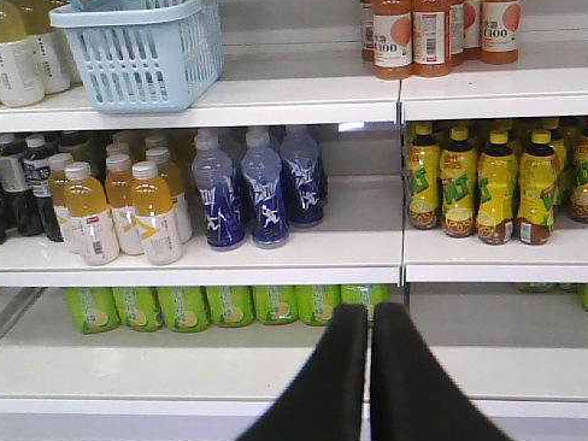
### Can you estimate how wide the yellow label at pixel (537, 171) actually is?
Roughly 5.7 cm.

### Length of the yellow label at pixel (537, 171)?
Approximately 11.8 cm.

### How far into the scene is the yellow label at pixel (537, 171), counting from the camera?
Its depth is about 99.4 cm.

